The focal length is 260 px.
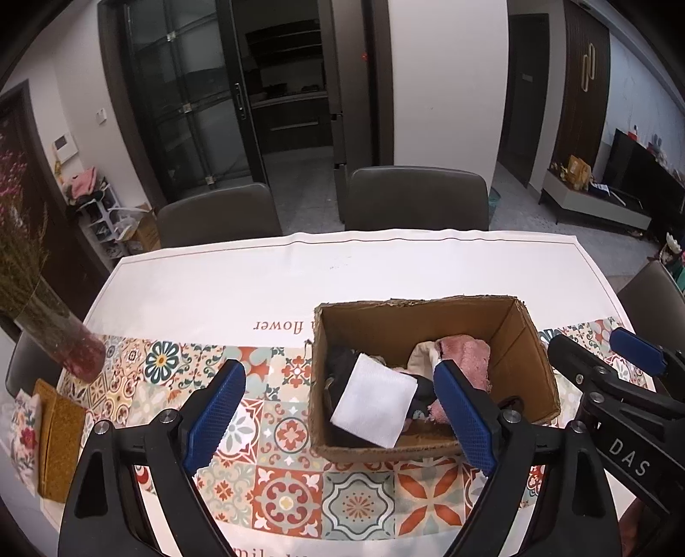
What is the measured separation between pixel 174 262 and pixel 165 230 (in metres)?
0.115

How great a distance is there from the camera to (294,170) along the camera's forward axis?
8.585 feet

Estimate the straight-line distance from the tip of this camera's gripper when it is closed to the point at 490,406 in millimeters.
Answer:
77

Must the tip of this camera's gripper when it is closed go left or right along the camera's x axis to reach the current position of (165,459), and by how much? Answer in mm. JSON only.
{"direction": "left", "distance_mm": 48}

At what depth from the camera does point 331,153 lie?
2.889m

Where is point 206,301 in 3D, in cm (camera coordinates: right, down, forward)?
(-27.7, 2.0, 50.2)

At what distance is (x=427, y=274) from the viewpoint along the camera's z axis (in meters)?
0.501

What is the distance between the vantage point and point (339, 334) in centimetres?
30.6

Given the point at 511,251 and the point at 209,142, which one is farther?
the point at 209,142

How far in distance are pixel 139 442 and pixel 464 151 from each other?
5.031ft

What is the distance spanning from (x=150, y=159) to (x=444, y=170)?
5.675ft

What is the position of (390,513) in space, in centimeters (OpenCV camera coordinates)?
(6.3, 27.8, 23.9)

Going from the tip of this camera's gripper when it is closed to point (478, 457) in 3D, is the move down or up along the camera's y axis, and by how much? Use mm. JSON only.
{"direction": "down", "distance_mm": 20}

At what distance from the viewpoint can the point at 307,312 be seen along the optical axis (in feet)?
1.521

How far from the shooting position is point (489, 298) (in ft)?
0.850

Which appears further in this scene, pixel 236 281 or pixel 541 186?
pixel 541 186

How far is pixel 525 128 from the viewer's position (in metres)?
2.018

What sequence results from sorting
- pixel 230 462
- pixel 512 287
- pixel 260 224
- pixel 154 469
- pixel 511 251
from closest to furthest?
pixel 154 469, pixel 230 462, pixel 512 287, pixel 511 251, pixel 260 224

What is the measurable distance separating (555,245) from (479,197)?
259mm

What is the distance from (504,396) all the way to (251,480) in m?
0.357

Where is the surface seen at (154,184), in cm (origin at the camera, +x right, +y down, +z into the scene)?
(-124.9, -72.6, 134.7)

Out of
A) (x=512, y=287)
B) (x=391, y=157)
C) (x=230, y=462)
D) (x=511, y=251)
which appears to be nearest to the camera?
(x=230, y=462)

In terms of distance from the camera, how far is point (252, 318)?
1.519ft

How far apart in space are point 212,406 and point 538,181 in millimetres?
3047

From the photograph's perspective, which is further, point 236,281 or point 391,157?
point 391,157

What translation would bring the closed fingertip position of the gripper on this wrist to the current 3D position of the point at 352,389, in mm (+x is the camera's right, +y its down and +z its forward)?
(13, 62, 117)

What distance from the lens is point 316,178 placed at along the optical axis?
2.430 m
